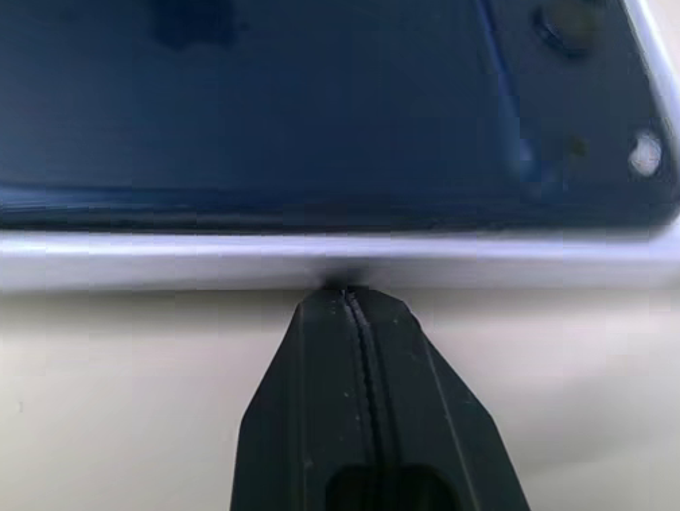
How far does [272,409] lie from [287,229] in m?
0.030

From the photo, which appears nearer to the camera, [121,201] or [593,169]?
[121,201]

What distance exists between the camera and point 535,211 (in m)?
0.096

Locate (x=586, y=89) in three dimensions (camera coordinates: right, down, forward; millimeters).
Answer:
(50, -34, 112)

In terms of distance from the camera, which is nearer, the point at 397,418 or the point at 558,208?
the point at 397,418

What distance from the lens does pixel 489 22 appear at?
11.0 cm

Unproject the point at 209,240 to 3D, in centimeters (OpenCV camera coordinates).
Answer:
(-2.0, -0.2, 7.9)

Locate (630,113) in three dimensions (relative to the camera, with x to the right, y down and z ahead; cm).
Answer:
(5.9, -2.9, 11.3)

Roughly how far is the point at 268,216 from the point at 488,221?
0.126 ft

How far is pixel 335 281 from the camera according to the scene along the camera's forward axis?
90 mm

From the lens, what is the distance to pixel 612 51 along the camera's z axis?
0.119 metres

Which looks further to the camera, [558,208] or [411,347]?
[558,208]

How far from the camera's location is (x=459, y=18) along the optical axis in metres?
0.108

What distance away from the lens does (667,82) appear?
0.133 meters

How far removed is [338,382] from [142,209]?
0.121ft

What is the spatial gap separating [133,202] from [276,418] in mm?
37

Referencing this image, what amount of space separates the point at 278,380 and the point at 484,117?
0.212 feet

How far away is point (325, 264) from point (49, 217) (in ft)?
0.137

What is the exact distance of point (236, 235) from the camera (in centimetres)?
8.1

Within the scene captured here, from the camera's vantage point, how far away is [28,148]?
0.072 m

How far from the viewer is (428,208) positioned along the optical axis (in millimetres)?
90
